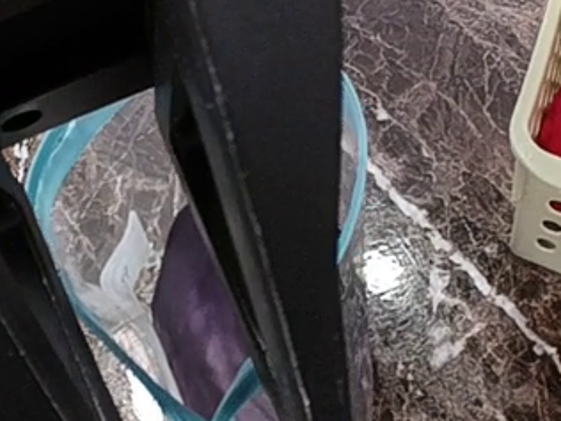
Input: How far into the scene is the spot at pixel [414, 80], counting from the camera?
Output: 310 mm.
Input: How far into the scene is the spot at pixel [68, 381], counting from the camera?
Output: 61 mm.
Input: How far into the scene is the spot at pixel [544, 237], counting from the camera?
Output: 220 mm.
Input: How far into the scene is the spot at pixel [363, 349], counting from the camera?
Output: 240 mm.
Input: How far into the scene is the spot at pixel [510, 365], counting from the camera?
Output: 228 mm.
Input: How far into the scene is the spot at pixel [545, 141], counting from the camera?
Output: 214 mm.
